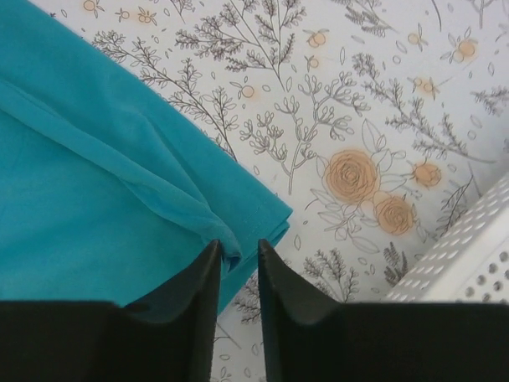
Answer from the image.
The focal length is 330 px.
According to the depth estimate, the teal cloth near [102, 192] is 22 cm from the camera.
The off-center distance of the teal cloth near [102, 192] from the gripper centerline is 9 cm left.
